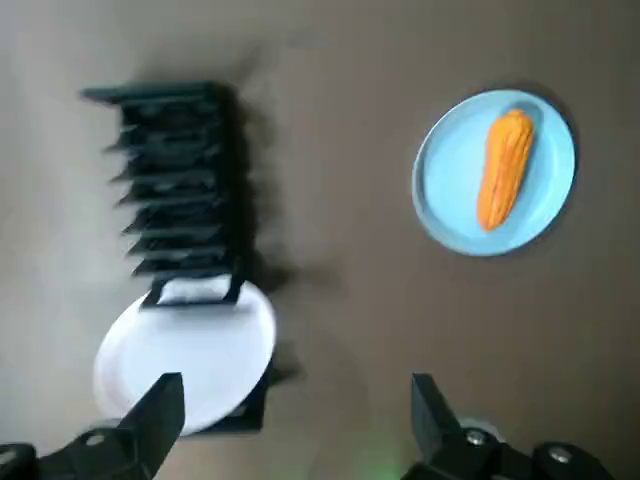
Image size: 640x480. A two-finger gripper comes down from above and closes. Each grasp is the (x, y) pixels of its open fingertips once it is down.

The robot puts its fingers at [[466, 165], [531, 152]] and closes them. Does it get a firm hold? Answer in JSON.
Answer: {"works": true}

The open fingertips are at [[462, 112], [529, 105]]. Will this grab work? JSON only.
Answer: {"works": false, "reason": "slips"}

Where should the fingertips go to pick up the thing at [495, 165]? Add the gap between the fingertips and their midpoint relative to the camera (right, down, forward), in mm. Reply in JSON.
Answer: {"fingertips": [[463, 159], [529, 166]], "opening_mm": 78, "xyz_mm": [199, -89, 437]}

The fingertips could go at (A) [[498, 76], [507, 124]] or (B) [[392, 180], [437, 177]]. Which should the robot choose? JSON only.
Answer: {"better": "B", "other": "blocked"}

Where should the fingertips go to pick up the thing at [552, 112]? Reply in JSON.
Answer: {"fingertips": [[535, 167], [587, 158]]}

